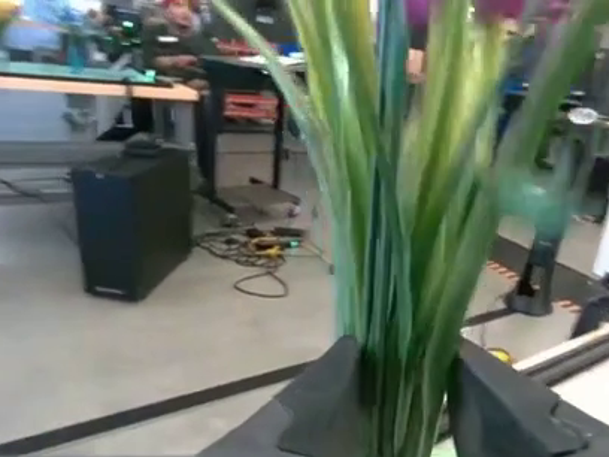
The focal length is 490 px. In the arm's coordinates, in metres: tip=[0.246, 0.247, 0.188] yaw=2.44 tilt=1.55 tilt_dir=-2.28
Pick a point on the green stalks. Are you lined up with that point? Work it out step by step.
Green stalks: pixel (391, 224)
Going straight down, the gripper lands at: (404, 357)
Gap right in the image ≈ -0.007 m
Gap up in the image ≈ -0.004 m
Image right, in the arm's axes = (cos(yaw), sin(yaw)) = (cos(2.44), sin(2.44)) = (-0.764, 0.645)
Image up, in the arm's axes = (-sin(yaw), cos(yaw)) = (-0.645, -0.764)
Move = gap right × image right + gap up × image up = -0.007 × (-0.764, 0.645) + (-0.004) × (-0.645, -0.764) = (0.008, -0.001) m
Target = tip + move = (0.246, 0.247) + (0.008, -0.001) = (0.254, 0.246) m
Distance to move = √(0.008² + (-0.001)²) = 0.008 m
Lined up (within 0.02 m)? 0.008 < 0.02, so yes
